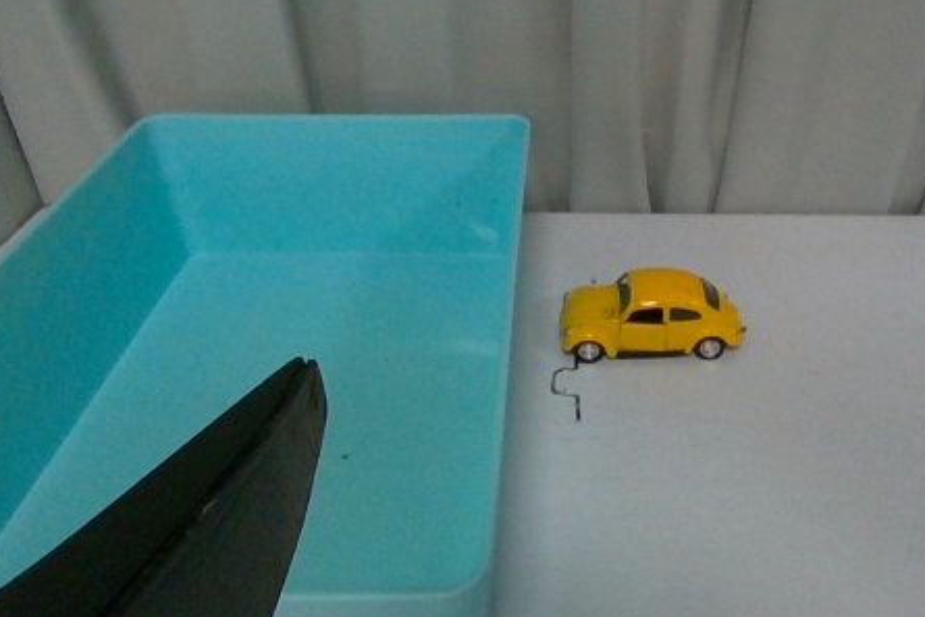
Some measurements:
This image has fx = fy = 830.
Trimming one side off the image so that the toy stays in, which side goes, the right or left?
left

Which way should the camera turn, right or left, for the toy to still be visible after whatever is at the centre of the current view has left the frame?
right

